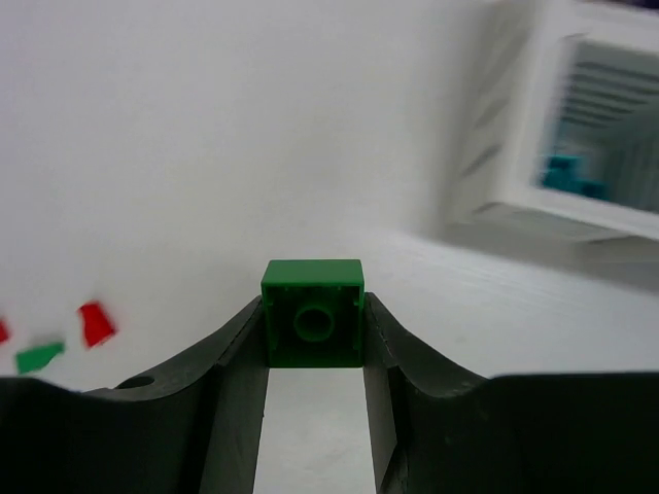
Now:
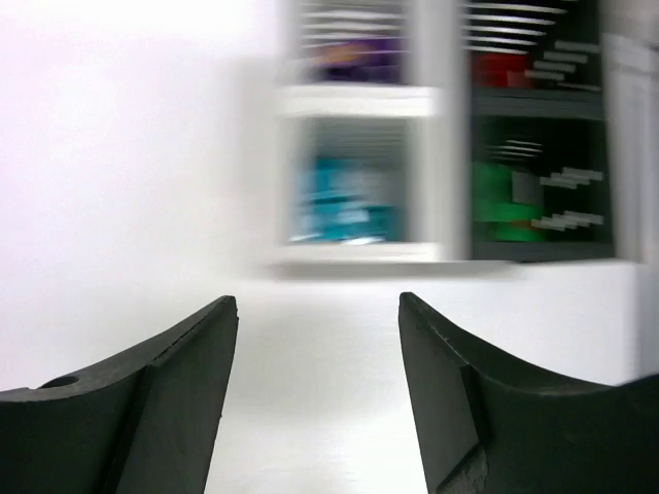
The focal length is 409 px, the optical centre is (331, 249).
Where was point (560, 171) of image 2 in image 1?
out of view
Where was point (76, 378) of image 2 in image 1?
on the gripper
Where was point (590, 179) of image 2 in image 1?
out of view
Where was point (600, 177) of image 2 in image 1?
out of view
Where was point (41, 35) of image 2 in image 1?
out of view
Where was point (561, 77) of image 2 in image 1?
out of view
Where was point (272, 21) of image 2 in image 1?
out of view
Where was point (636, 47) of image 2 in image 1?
out of view
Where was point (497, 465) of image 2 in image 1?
on the gripper
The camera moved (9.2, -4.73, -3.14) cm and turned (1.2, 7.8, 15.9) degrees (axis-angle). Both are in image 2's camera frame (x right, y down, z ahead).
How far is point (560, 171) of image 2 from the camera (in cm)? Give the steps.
Match in image 1: out of view, so can't triangulate
Depth by eye: about 27.1 cm
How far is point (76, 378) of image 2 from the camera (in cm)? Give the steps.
Match in image 1: it moves with the camera, so can't triangulate
Depth by eye: about 7.8 cm
